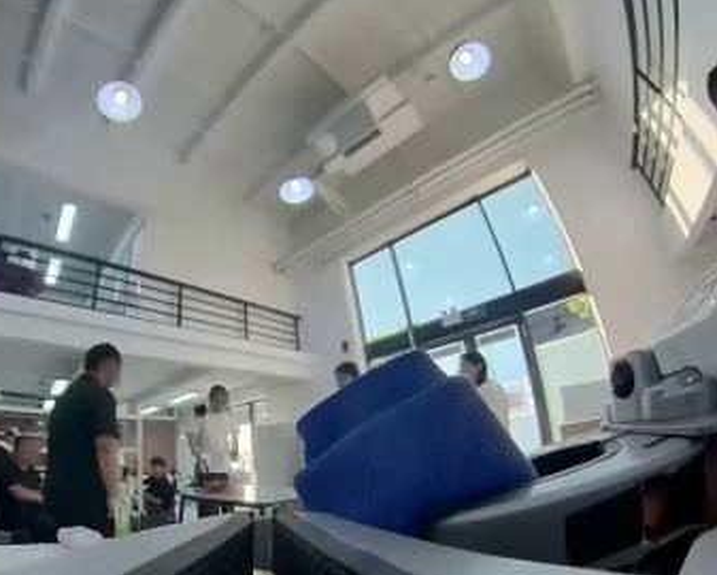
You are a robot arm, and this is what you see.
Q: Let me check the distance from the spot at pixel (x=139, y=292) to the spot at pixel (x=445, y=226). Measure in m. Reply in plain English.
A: 5.05 m
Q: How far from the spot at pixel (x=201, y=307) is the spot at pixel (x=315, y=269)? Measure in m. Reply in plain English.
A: Roughly 2.65 m in a straight line.
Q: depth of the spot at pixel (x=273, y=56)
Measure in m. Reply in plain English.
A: Close to 4.31 m.
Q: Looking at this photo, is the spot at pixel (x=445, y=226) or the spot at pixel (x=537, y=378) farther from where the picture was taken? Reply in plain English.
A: The spot at pixel (x=445, y=226) is further.
